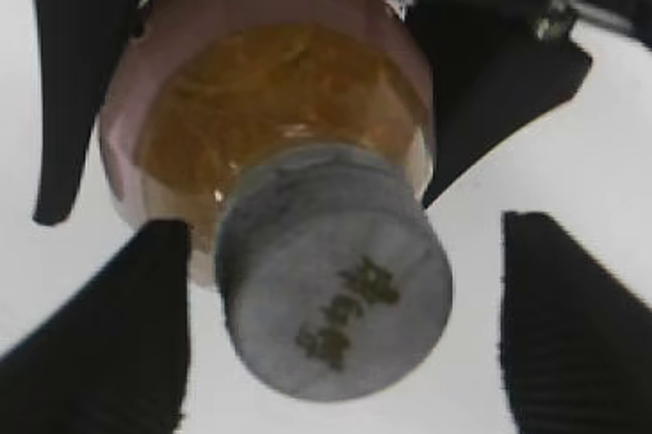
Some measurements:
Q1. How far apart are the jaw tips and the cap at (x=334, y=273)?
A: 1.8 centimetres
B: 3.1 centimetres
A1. A

